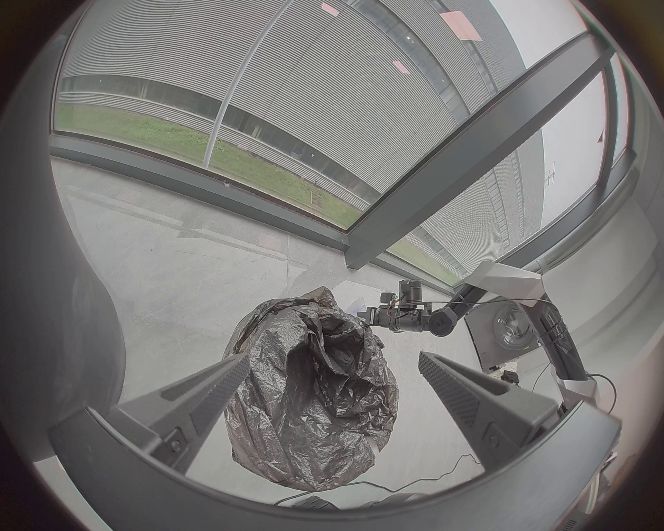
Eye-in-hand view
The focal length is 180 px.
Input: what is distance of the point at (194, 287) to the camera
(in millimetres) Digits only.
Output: 342
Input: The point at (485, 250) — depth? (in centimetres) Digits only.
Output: 113.4
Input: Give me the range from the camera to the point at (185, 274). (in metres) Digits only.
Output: 0.339
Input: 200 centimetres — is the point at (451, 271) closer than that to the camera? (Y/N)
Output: Y
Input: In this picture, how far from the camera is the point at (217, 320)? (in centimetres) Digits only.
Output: 34.4
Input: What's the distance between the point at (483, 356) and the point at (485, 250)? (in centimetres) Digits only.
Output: 111.5
